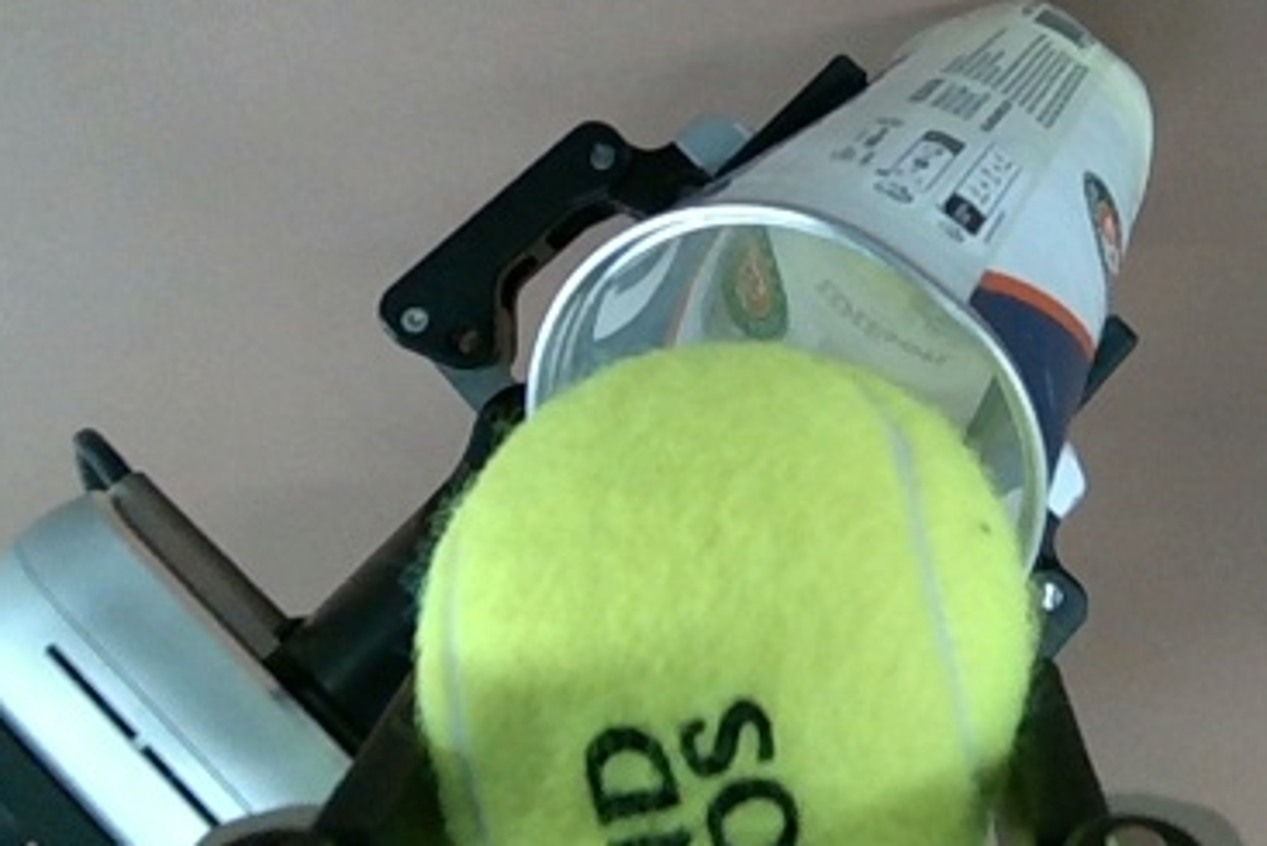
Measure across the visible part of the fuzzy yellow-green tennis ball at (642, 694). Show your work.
Actual size ≈ 6.0 cm
Endpoints: (432, 747), (1032, 597)
Size in pixels = √((1032 − 432)² + (747 − 597)²) = 618 px
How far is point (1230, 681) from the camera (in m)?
0.422
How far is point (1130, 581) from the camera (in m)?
0.420
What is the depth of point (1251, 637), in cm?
41.3
